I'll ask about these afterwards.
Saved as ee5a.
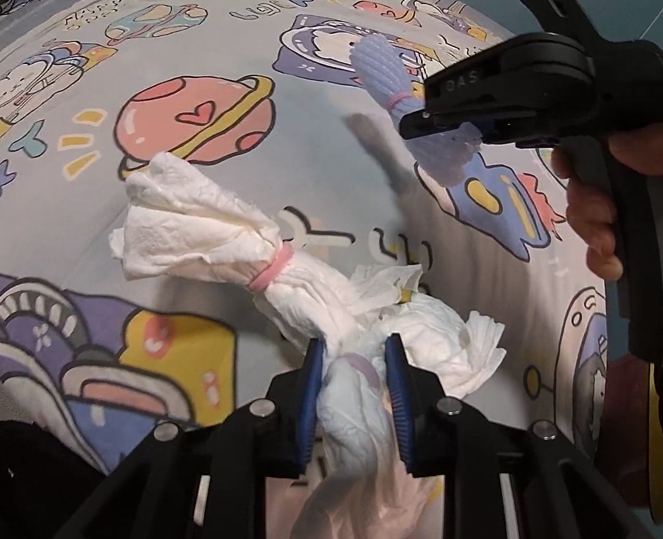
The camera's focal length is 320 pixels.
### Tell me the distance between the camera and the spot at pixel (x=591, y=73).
Estimated at 6.9 cm.

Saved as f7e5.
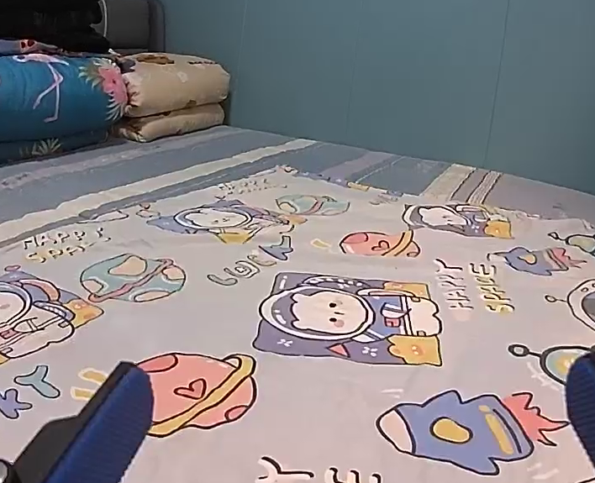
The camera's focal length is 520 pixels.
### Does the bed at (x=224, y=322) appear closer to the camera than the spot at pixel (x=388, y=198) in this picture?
Yep

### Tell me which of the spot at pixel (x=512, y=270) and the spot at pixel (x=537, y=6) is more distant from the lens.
The spot at pixel (x=537, y=6) is farther.

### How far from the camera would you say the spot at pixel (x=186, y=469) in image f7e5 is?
43.9 cm, roughly.

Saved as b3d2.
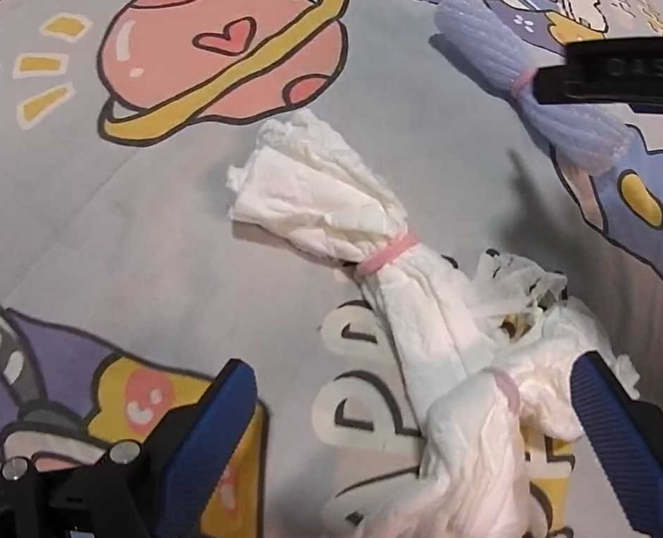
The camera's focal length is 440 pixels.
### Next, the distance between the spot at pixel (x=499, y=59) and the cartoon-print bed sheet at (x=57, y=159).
Close to 25.5 cm.

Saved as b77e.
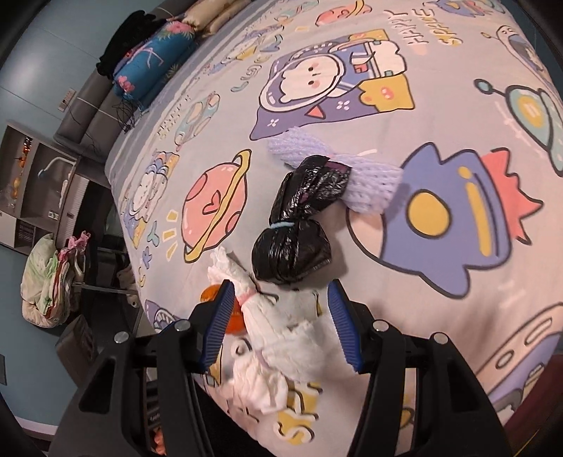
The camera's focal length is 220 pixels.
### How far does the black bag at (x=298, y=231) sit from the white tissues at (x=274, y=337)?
Just about 10.4 cm.

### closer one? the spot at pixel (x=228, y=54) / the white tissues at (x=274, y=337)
The white tissues at (x=274, y=337) sit closer.

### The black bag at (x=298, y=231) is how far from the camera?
Roughly 17.6 cm.

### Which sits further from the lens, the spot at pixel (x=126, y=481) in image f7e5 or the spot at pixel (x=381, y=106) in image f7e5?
The spot at pixel (x=381, y=106) in image f7e5 is further.

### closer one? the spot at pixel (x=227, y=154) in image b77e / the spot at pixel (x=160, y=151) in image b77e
That's the spot at pixel (x=227, y=154) in image b77e.

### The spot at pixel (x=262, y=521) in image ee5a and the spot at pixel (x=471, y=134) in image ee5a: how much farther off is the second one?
Approximately 13.6 cm.

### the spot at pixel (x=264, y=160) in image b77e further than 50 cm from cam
Nope

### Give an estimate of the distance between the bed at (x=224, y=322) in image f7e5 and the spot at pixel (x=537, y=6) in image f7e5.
That's roughly 161.3 cm.

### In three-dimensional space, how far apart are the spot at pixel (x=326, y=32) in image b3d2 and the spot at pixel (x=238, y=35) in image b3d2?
Estimated: 5.5 cm.

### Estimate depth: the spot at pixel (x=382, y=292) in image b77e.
The depth is 16.3 cm.

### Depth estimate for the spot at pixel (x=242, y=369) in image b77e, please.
Maybe 16.4 cm.

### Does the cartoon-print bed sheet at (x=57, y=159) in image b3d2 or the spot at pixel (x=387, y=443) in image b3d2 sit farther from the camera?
The cartoon-print bed sheet at (x=57, y=159) in image b3d2 is deeper.

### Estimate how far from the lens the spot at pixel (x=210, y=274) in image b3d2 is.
Roughly 17.0 cm.

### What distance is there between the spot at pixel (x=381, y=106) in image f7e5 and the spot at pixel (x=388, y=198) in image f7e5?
About 80.3 cm apart.

